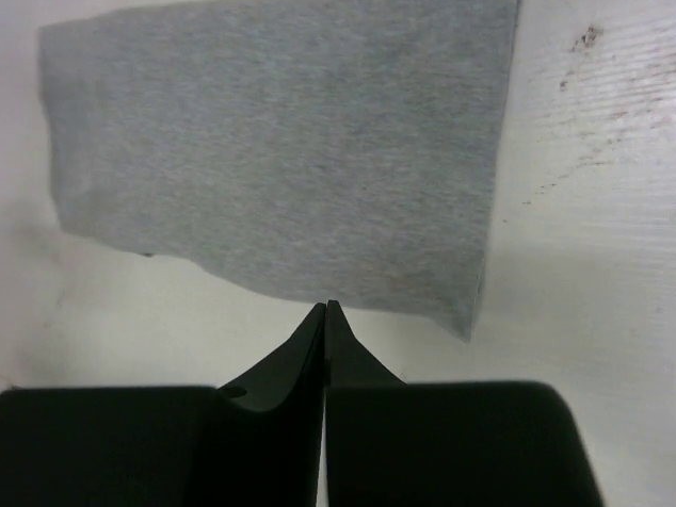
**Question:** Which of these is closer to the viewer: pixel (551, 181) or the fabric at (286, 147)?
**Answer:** pixel (551, 181)

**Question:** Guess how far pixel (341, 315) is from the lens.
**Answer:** roughly 0.128 meters

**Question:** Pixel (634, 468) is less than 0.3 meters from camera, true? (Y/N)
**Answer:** Y

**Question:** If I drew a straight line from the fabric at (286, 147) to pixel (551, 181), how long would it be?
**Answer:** roughly 0.141 meters

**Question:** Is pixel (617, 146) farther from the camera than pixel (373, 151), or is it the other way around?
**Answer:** pixel (373, 151)

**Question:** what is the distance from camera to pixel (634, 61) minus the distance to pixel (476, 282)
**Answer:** roughly -0.041 meters

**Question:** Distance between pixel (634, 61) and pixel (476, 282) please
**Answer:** roughly 0.106 meters

